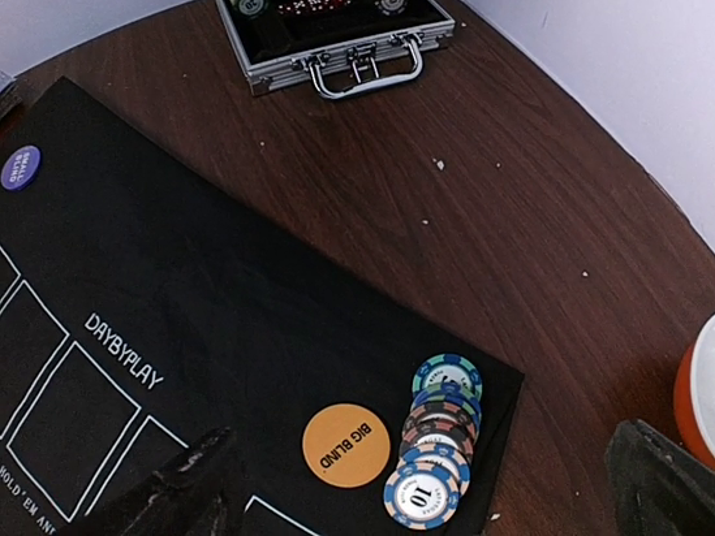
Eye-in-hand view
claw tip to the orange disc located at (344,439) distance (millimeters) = 153
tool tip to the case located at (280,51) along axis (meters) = 0.31
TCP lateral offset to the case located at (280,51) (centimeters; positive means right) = -12
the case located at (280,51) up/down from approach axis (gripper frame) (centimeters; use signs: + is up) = 8
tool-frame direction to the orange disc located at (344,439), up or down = down
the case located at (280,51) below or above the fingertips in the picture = above
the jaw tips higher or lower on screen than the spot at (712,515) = higher
